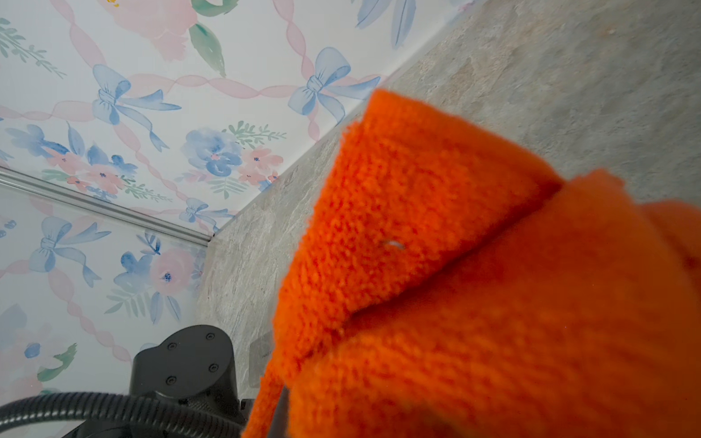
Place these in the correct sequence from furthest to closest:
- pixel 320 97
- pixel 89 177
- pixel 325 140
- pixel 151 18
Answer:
pixel 89 177 → pixel 325 140 → pixel 320 97 → pixel 151 18

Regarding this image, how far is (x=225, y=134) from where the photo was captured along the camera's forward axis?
0.633m

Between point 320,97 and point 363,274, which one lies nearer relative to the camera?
point 363,274

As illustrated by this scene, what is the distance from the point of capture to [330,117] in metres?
0.609

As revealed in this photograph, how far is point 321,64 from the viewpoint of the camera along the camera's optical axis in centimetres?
51.7

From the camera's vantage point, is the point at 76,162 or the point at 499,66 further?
the point at 76,162

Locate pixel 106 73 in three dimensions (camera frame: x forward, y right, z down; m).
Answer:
(0.500, -0.448, -0.250)

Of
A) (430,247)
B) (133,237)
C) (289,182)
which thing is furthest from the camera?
(133,237)

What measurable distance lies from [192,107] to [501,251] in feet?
2.140

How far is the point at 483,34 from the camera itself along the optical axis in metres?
0.407

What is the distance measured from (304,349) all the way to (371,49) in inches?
20.70

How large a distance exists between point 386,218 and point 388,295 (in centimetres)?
1.5

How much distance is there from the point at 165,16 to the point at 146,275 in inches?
27.30

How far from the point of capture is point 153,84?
1.720ft

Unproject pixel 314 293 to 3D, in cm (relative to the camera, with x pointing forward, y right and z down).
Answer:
(6.6, -0.8, 1.5)

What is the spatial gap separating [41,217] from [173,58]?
609 mm

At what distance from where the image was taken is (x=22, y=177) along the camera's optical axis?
2.256 ft

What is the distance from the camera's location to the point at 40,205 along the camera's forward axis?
716mm

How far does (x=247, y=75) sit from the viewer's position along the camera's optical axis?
52.5 centimetres

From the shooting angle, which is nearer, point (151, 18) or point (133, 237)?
point (151, 18)

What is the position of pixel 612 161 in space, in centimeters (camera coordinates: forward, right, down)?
(26.7, 21.1, -4.4)

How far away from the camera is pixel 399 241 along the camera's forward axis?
65mm

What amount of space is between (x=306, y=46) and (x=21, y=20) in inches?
17.99
